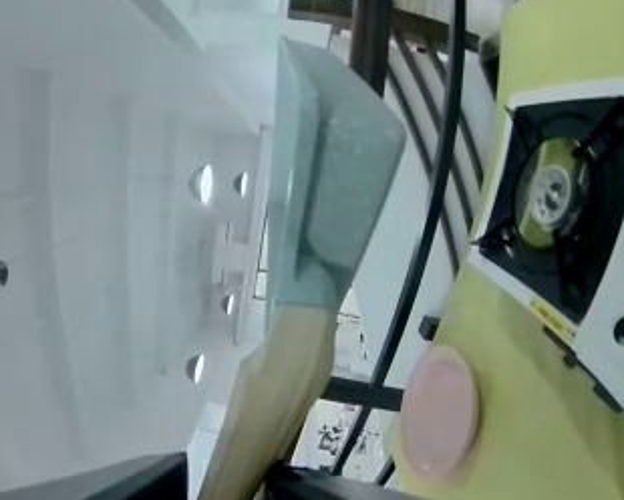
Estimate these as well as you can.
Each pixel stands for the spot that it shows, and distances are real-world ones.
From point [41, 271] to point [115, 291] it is 1.51 meters.
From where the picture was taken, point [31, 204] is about 2.27 meters away.
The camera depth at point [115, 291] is 3.89 meters.
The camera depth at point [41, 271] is 2.44 meters.
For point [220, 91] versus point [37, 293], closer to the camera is point [37, 293].
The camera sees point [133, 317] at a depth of 4.41 meters.
